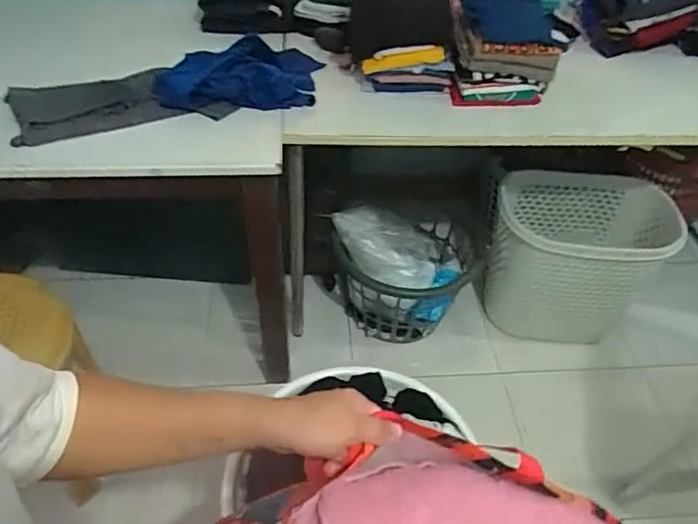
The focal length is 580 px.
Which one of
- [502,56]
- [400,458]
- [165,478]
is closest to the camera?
[400,458]

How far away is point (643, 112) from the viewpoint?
1177 mm

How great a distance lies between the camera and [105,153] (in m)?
1.025

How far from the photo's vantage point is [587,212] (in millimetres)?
1564

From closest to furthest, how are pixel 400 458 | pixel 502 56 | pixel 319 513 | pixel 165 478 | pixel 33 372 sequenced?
pixel 33 372, pixel 319 513, pixel 400 458, pixel 502 56, pixel 165 478

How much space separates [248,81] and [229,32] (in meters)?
0.283

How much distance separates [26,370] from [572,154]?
1.570 metres

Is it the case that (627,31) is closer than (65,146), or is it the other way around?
(65,146)

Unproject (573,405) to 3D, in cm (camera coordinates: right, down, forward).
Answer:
(55.3, 35.2, 141.0)

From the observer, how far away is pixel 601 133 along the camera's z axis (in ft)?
3.816

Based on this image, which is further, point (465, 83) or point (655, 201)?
point (655, 201)

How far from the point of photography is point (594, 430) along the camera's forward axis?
4.564ft

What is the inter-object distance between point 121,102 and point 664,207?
52.83 inches

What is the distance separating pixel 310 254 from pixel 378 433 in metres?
1.151

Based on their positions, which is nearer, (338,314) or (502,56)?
(502,56)

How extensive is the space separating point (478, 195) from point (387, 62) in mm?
665

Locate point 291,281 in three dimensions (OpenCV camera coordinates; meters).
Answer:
(-0.153, 0.053, 1.552)

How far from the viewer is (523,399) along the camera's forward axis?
145.4cm

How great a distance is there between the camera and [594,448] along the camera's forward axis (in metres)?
1.370

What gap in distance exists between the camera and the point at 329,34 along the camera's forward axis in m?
1.340

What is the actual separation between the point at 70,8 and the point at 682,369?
1799 millimetres

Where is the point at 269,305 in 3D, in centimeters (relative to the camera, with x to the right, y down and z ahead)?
(-19.1, 10.5, 139.1)

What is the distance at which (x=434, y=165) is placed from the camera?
1.737 metres
